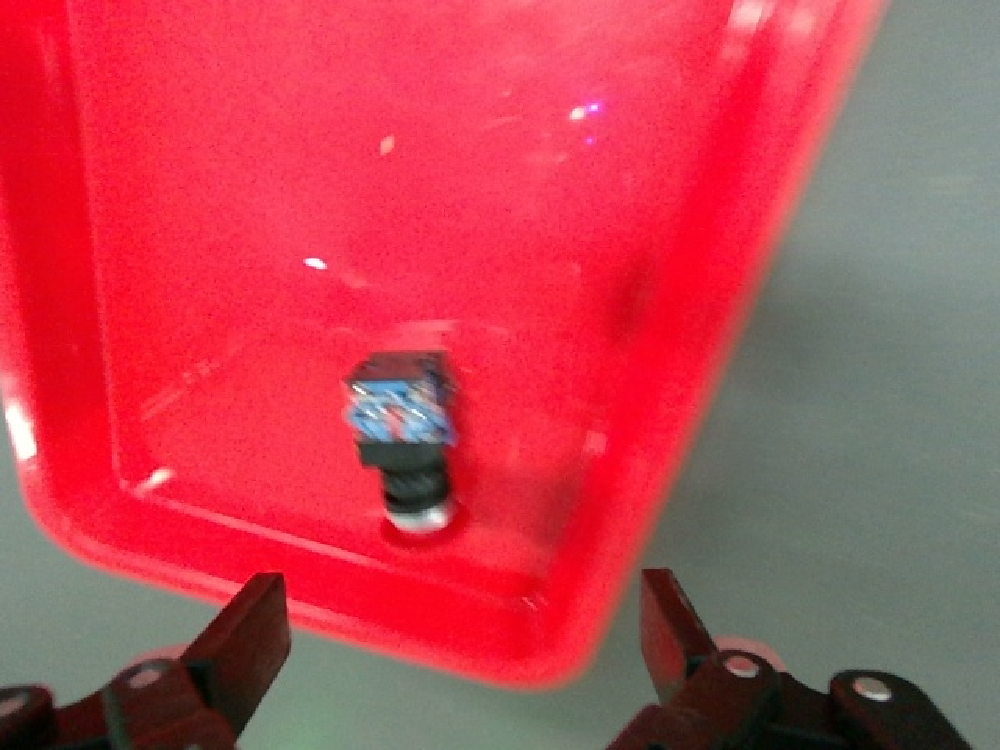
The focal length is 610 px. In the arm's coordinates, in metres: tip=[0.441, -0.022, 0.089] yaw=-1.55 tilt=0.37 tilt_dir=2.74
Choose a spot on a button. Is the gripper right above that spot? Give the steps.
Button: at (403, 427)
Spot straight below the gripper: (515, 437)
Gap right in the picture ≈ -0.038 m
Gap up in the picture ≈ 0.017 m
Picture right, in the arm's axes = (cos(yaw), sin(yaw)) = (cos(-1.55), sin(-1.55)) = (0.021, -1.000)
Picture up, in the arm's axes = (-sin(yaw), cos(yaw)) = (1.000, 0.021)
Move = gap right × picture right + gap up × picture up = -0.038 × (0.021, -1.000) + 0.017 × (1.000, 0.021) = (0.016, 0.038) m
New position = tip + move = (0.441, -0.022) + (0.016, 0.038) = (0.457, 0.016) m
Distance to move = √(0.016² + 0.038²) = 0.041 m
Lined up (within 0.02 m)? 0.041 ≥ 0.02, so no
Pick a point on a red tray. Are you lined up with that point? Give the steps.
Red tray: at (236, 186)
Spot straight below the gripper: (515, 437)
Gap right in the picture ≈ -0.102 m
Gap up in the picture ≈ 0.100 m
Picture right, in the arm's axes = (cos(yaw), sin(yaw)) = (cos(-1.55), sin(-1.55)) = (0.021, -1.000)
Picture up, in the arm's axes = (-sin(yaw), cos(yaw)) = (1.000, 0.021)
Move = gap right × picture right + gap up × picture up = -0.102 × (0.021, -1.000) + 0.100 × (1.000, 0.021) = (0.098, 0.104) m
New position = tip + move = (0.441, -0.022) + (0.098, 0.104) = (0.539, 0.082) m
Distance to move = √(0.098² + 0.104²) = 0.143 m
Lined up (within 0.02 m)? 0.143 ≥ 0.02, so no
